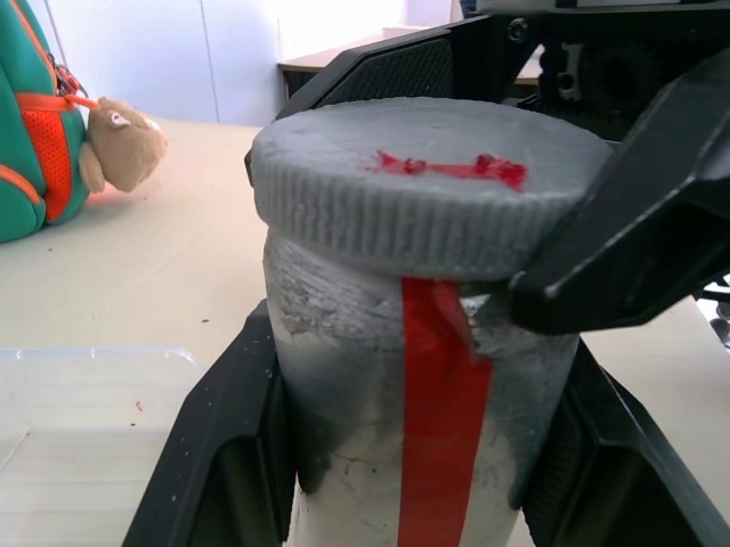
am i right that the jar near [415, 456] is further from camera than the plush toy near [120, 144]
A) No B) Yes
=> A)
